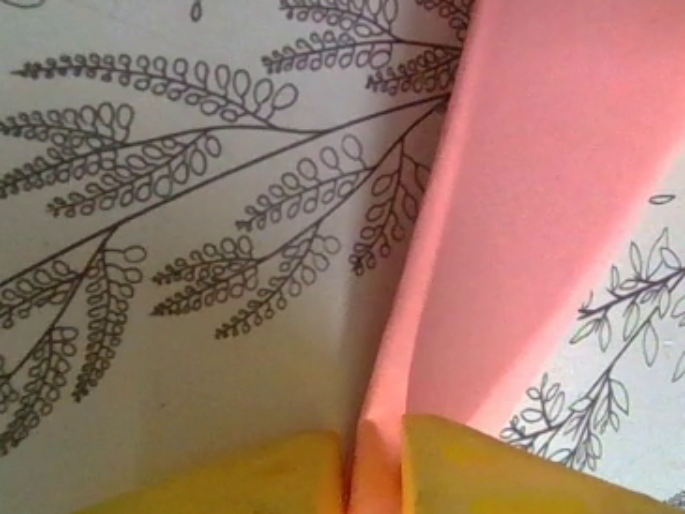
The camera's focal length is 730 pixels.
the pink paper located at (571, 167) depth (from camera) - 0.103 metres
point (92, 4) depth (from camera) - 0.072 metres
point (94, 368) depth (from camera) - 0.080 metres
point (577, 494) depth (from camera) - 0.072 metres
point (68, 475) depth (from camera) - 0.081 metres
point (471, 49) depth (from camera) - 0.092 metres
